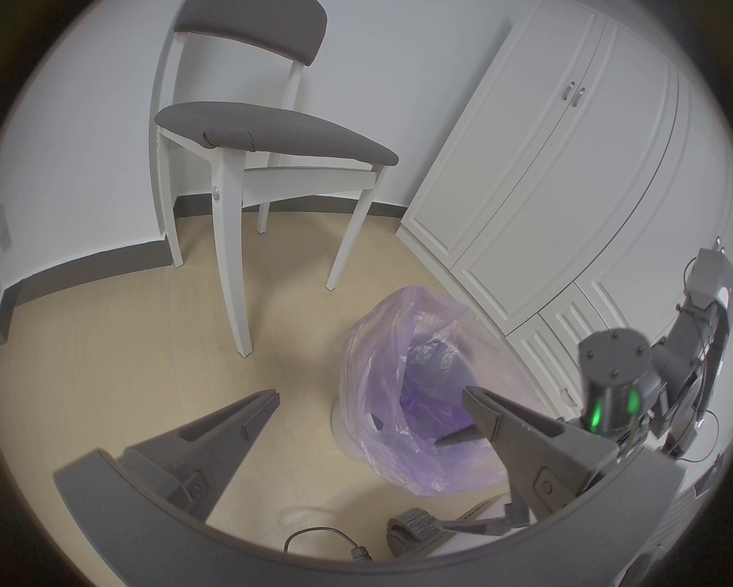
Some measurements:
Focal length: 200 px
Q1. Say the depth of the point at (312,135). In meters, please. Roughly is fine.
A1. 0.17 meters

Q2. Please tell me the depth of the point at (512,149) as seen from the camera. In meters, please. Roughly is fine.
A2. 0.55 meters

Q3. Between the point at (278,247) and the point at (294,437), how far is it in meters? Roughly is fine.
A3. 0.60 meters

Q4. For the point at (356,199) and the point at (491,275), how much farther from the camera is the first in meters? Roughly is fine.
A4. 0.28 meters

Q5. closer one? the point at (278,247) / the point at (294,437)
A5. the point at (294,437)

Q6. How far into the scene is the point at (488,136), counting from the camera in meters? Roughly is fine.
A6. 0.60 meters

